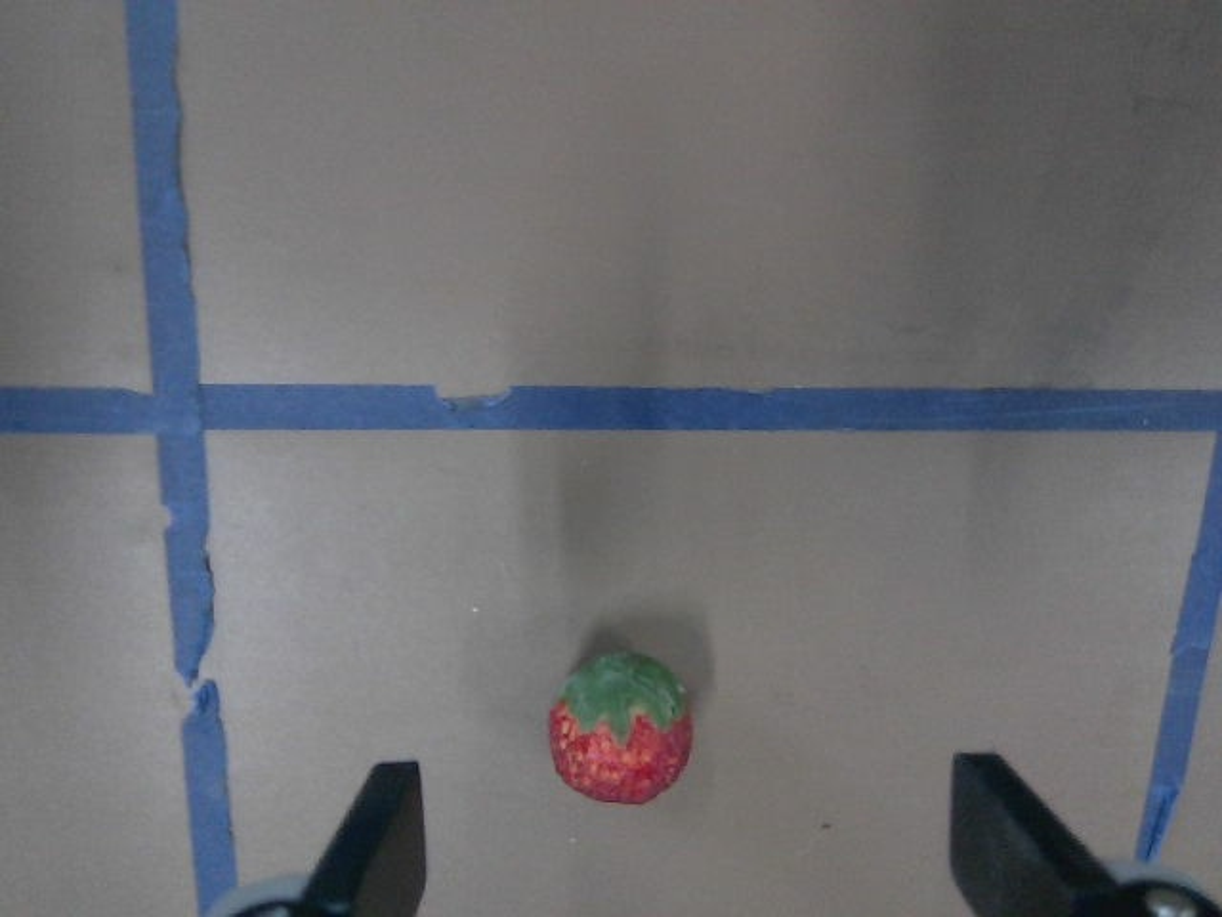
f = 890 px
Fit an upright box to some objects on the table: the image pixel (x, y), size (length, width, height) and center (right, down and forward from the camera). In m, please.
1. red strawberry: [621, 728], [0.030, 0.026, 0.030], [0.001, 0.056, 0.199] m

